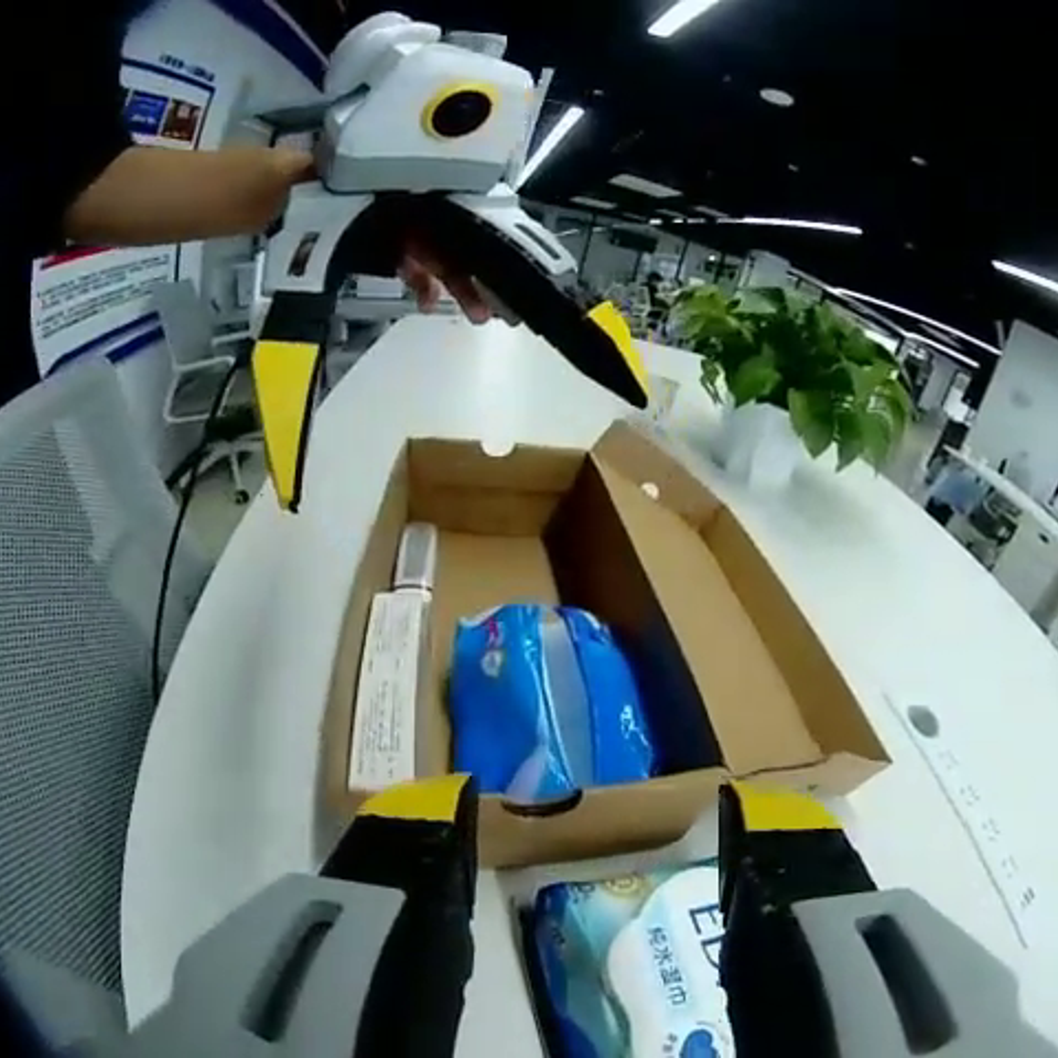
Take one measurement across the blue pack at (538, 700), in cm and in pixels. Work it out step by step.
Real size ≈ 9.7 cm
Opposite edges: (453, 721), (633, 678)
Apparent size = √((633 − 453)² + (721 − 678)²) = 185 px
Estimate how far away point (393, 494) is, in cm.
29.3
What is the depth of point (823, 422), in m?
0.54
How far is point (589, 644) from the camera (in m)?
0.25
